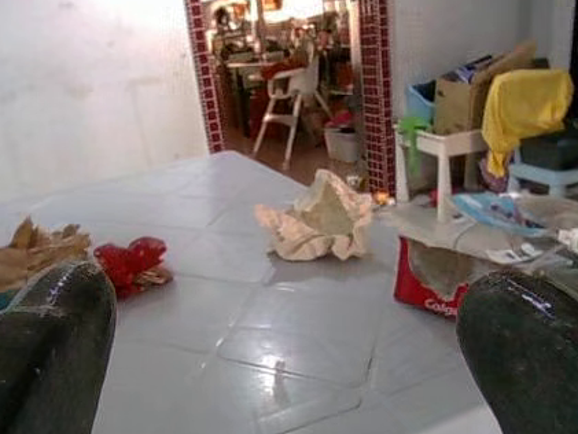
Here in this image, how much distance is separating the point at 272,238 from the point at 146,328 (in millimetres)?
163

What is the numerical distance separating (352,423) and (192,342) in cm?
14.5

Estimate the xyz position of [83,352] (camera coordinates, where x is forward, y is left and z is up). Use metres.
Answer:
(0.078, 0.030, -0.020)

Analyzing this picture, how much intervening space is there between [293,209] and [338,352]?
21.7 cm

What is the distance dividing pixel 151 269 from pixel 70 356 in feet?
1.439

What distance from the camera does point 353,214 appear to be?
521mm

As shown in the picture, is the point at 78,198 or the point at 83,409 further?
the point at 78,198

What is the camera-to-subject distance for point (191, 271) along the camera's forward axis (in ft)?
1.718

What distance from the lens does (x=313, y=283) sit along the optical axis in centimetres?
46.9

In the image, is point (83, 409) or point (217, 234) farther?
point (217, 234)

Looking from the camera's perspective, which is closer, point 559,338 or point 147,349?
point 559,338

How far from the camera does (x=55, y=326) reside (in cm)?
7.2

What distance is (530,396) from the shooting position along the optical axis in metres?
0.082

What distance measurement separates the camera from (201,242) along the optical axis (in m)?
0.598

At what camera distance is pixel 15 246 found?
1.880 feet

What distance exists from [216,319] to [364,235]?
0.531ft

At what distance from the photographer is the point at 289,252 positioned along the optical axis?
52.7cm

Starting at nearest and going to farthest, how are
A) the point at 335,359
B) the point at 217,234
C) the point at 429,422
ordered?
the point at 429,422 → the point at 335,359 → the point at 217,234

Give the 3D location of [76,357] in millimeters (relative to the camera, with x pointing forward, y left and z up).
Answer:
(75, 29, -19)

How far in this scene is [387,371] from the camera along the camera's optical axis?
0.338 meters

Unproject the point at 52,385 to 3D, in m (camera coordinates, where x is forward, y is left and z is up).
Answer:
(0.067, 0.029, -0.021)

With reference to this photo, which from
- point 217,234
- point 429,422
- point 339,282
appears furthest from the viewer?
point 217,234

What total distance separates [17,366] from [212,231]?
57.1 cm
